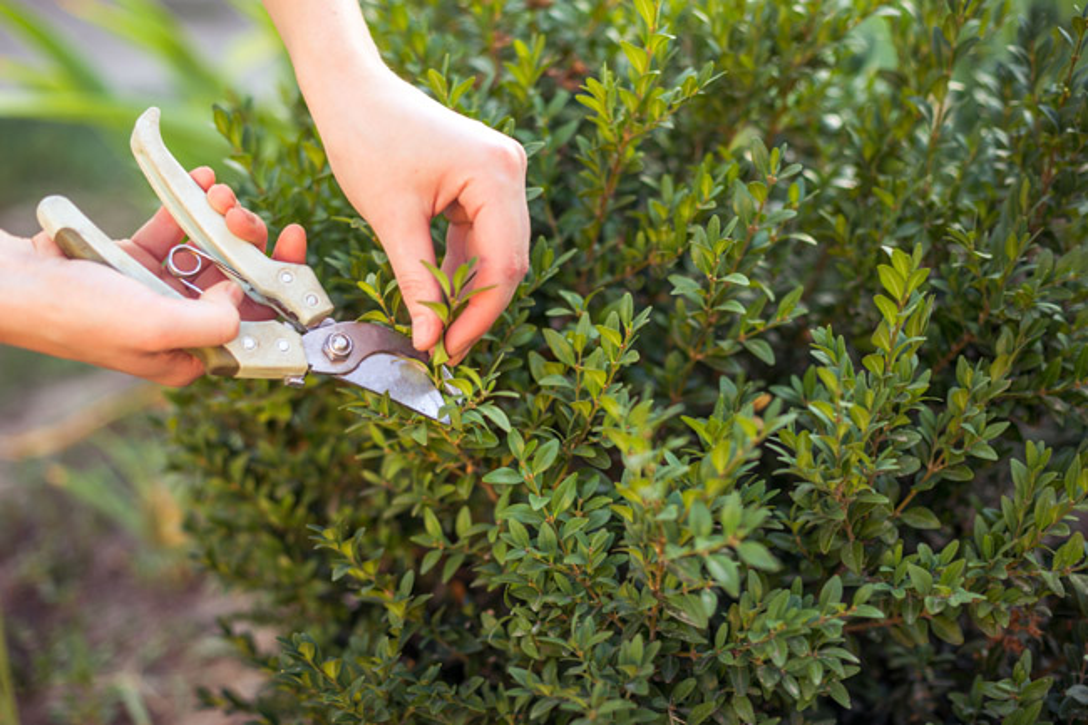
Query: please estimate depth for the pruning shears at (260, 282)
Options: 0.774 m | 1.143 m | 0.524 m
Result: 0.524 m
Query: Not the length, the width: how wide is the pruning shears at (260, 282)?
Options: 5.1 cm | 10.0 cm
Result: 5.1 cm
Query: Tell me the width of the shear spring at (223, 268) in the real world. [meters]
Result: 0.016 m
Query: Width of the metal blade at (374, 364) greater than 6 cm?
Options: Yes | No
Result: No
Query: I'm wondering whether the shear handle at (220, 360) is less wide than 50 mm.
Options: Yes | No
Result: Yes
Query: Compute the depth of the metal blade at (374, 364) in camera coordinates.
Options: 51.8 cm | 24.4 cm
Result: 51.8 cm
